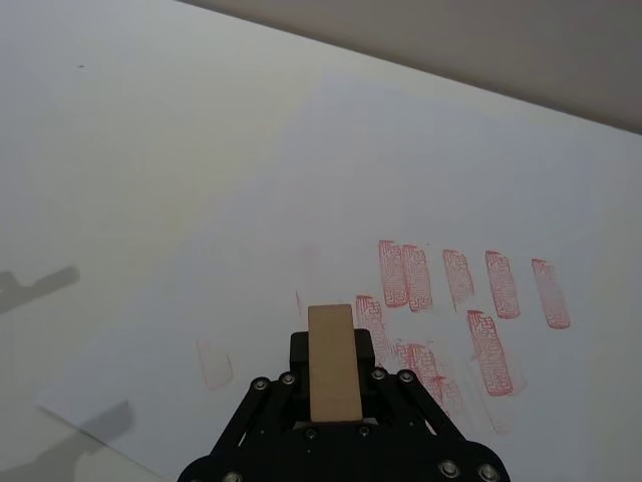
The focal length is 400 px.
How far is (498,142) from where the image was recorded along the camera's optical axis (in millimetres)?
285

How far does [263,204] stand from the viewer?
0.241m

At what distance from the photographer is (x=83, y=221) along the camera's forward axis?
227mm

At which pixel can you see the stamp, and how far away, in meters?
(333,363), 0.148 meters

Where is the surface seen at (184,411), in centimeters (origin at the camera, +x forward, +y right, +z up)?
(16.7, -5.7, -7.2)

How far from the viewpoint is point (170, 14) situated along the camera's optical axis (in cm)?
38.3

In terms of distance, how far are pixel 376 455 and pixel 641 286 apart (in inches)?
8.04

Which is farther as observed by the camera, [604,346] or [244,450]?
[604,346]

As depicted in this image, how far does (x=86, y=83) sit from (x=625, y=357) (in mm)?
401

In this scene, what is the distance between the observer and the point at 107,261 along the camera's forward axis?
0.211 meters

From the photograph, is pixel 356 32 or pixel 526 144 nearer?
pixel 526 144

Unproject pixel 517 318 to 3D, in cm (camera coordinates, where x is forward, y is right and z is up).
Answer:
(20.2, 10.2, -4.0)

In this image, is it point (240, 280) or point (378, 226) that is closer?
point (240, 280)

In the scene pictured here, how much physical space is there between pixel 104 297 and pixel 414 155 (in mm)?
210

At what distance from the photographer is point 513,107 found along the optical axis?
309 millimetres

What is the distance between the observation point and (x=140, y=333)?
187mm

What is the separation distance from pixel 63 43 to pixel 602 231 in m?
0.449

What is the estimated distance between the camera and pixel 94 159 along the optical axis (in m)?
0.260
